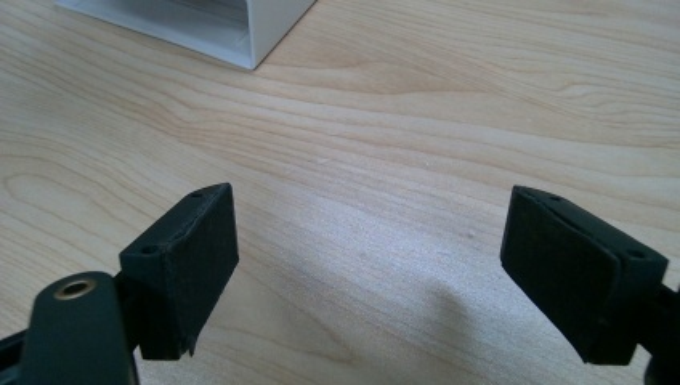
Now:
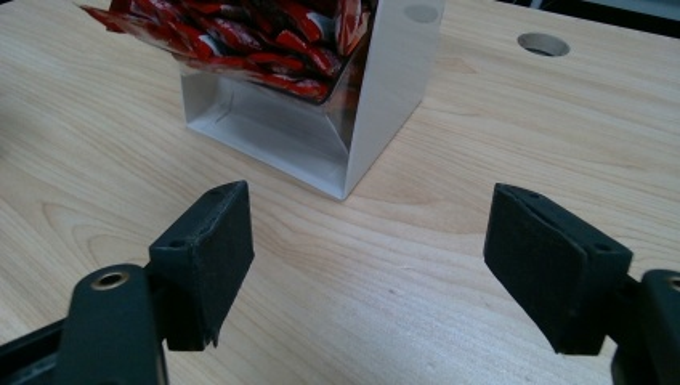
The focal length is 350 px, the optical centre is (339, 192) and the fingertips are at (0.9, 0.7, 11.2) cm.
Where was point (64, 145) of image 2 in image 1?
out of view
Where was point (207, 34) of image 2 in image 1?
out of view
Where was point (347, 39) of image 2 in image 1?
out of view
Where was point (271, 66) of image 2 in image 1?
out of view
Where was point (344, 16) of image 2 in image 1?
out of view
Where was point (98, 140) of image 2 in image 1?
out of view
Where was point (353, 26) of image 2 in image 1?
out of view
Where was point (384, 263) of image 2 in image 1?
[302, 132]
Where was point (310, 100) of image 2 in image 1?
out of view
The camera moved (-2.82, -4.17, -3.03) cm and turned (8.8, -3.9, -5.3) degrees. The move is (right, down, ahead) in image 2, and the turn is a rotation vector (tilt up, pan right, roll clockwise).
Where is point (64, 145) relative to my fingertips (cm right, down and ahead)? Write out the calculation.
In image 1: out of view, so can't triangulate
Depth by eye: about 24.5 cm
Right of the camera: about -19.4 cm
Down from the camera: about -3.3 cm
From the fingertips = (right, down, depth) - fingertips = (-19.4, -3.3, 24.5) - (0.9, 0.7, 11.2) = (-20.3, -4.0, 13.3) cm
Between the fingers? no
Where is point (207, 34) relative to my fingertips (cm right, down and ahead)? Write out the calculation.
In image 1: out of view, so can't triangulate
Depth by eye: about 15.2 cm
Right of the camera = (x - centre x) * depth / focal length = (207 - 339) * 15.2 / 350 = -5.7 cm
Down from the camera = (y - centre y) * depth / focal length = (34 - 192) * 15.2 / 350 = -6.9 cm
From the fingertips = (right, down, depth) - fingertips = (-5.7, -6.9, 15.2) - (0.9, 0.7, 11.2) = (-6.6, -7.6, 4.0) cm
Between the fingers? no
